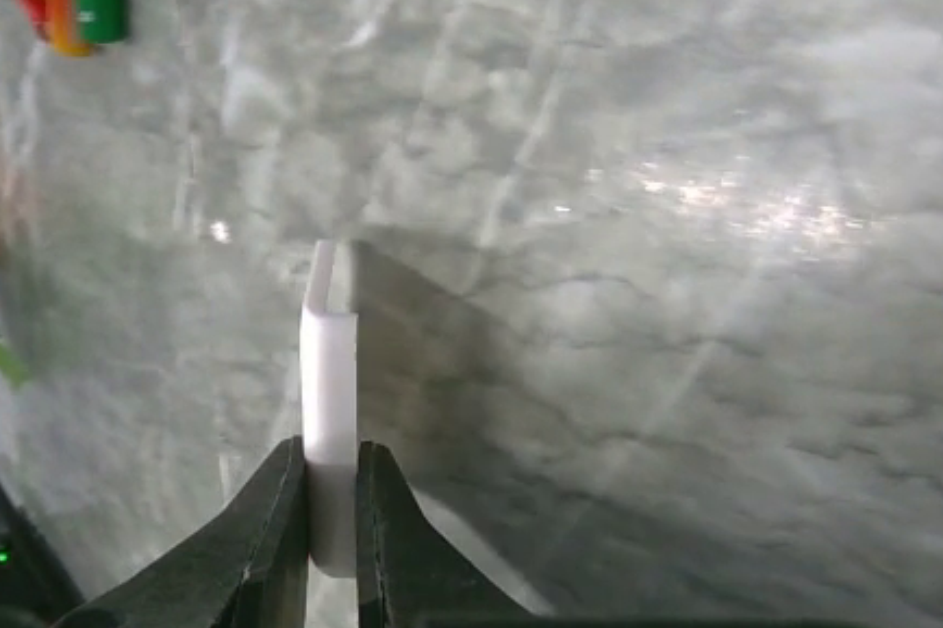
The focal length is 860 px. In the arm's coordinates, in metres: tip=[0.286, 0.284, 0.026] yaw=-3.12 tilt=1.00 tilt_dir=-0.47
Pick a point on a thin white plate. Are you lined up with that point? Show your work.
Thin white plate: pixel (331, 350)
Going straight down, the gripper lands at: (395, 438)
Offset right in the picture ≈ 0.010 m, after correcting for the viewing angle (in raw pixels, the point is left of the landing spot)
Offset up in the picture ≈ 0.028 m
Picture right, in the arm's axes = (cos(yaw), sin(yaw)) = (cos(-3.12), sin(-3.12)) = (-1.000, -0.022)
Picture up, in the arm's axes = (-sin(yaw), cos(yaw)) = (0.022, -1.000)
Move = offset right × picture right + offset up × picture up = 0.010 × (-1.000, -0.022) + 0.028 × (0.022, -1.000) = (-0.009, -0.028) m
New position = tip + move = (0.286, 0.284) + (-0.009, -0.028) = (0.277, 0.256) m
Length of the move = √((-0.009)² + (-0.028)²) = 0.029 m
Lined up (within 0.02 m)? 0.029 ≥ 0.02, so no
